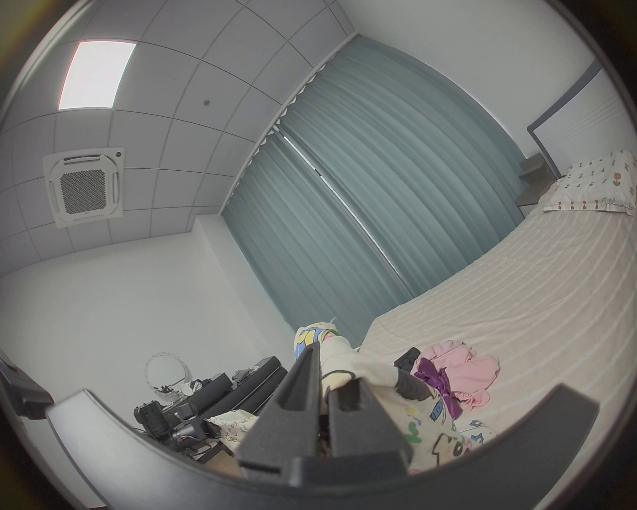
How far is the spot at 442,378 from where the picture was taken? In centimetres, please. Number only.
36.5
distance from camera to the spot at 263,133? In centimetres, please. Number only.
192.0
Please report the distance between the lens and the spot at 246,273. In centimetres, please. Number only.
244.2
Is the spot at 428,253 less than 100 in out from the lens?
yes
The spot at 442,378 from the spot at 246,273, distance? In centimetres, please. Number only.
253.0
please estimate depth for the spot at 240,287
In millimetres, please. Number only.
2245
